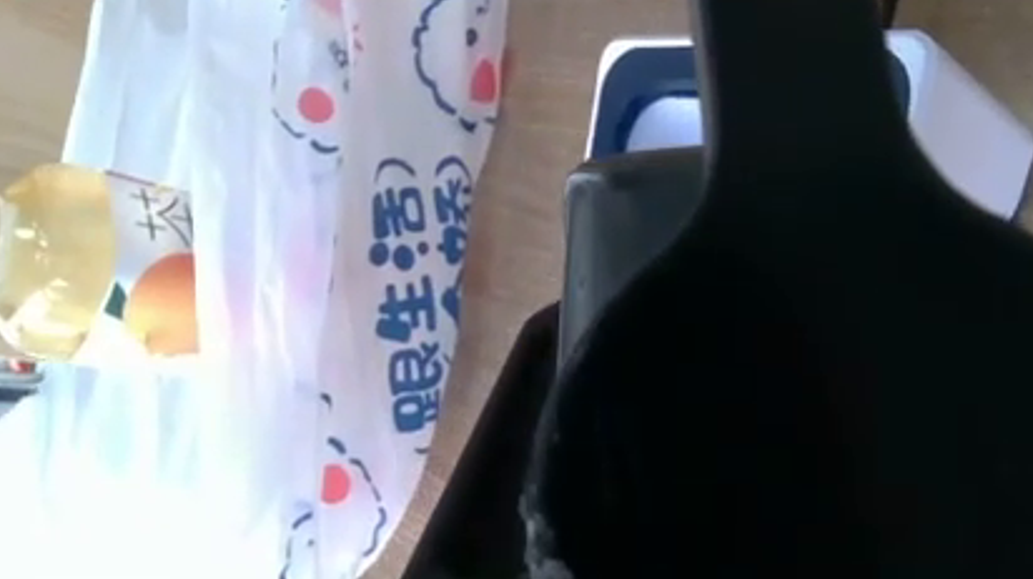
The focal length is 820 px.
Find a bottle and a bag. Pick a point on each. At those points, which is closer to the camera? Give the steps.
Bottle: at (66, 249), depth: about 27.2 cm
Bag: at (166, 472), depth: about 39.0 cm
Compare the depths: 27.2 < 39.0
Answer: bottle
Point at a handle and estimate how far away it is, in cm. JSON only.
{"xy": [796, 88], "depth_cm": 5.7}
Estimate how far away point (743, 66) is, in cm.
5.7
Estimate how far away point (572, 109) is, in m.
0.332
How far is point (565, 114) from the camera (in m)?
0.335
